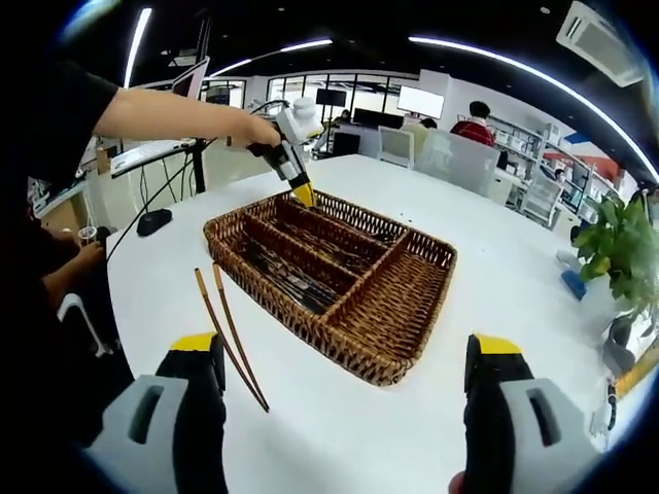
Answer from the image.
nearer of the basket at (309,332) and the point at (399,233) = The basket at (309,332)
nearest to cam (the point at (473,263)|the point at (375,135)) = The point at (473,263)
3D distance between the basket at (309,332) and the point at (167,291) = 22.4 centimeters
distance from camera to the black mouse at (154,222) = 34.2 centimeters
